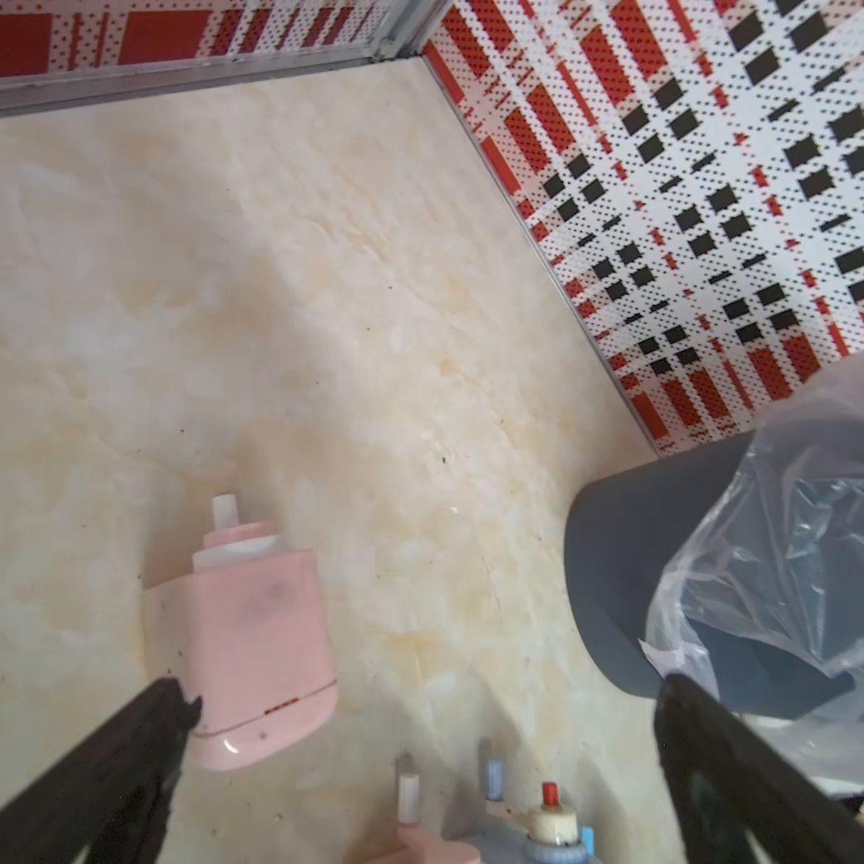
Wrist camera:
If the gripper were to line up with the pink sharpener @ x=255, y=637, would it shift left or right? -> left
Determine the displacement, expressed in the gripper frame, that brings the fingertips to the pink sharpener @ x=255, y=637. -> 6.0 centimetres to the left, 5.7 centimetres down, 6.4 centimetres forward.
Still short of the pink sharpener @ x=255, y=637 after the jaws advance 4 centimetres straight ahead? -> Yes.
